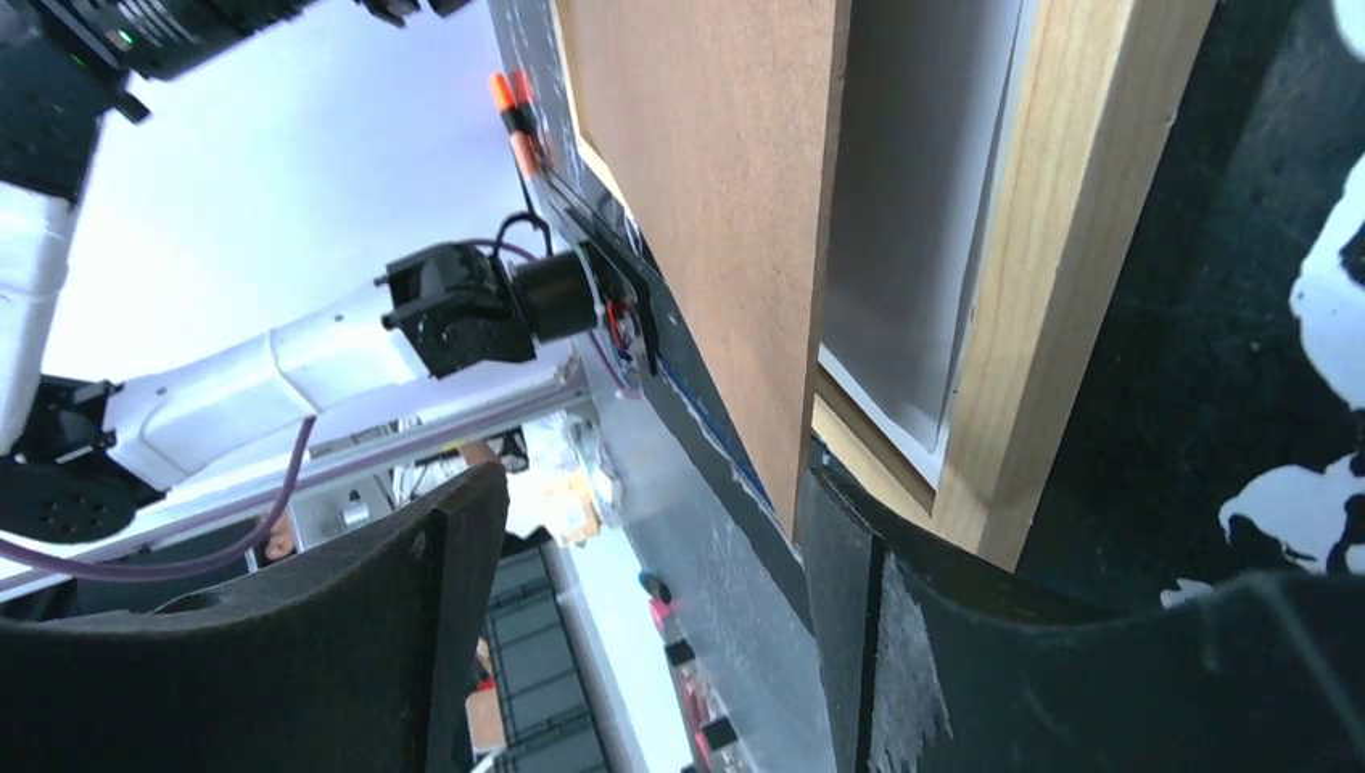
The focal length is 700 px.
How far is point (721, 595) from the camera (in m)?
0.508
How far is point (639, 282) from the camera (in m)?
0.438
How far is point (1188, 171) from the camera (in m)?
0.096
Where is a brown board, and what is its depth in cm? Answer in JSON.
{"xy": [731, 210], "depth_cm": 16.6}
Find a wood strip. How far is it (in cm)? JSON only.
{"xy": [1111, 49], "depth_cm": 8.7}
